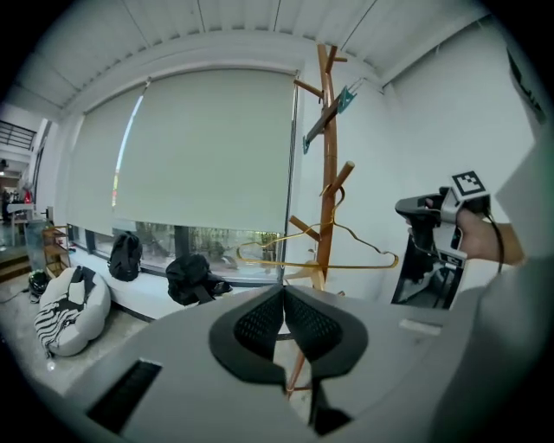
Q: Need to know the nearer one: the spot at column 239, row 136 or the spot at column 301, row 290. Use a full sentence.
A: Weighing the spot at column 239, row 136 against the spot at column 301, row 290 for camera distance, the nearer is the spot at column 301, row 290.
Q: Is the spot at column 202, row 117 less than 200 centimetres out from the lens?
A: Yes
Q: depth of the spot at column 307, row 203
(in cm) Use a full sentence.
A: The distance between the lens and the spot at column 307, row 203 is 85.0 centimetres.
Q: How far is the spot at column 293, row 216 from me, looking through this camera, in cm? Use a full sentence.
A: Relative to the camera, the spot at column 293, row 216 sits at a depth of 29.9 centimetres.
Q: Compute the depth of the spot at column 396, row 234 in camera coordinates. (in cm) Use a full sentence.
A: The depth of the spot at column 396, row 234 is 101.8 centimetres.
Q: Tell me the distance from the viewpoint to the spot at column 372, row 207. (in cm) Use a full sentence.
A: The camera is separated from the spot at column 372, row 207 by 94.8 centimetres.
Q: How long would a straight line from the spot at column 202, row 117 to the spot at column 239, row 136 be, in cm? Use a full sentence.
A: The spot at column 202, row 117 and the spot at column 239, row 136 are 41.2 centimetres apart.
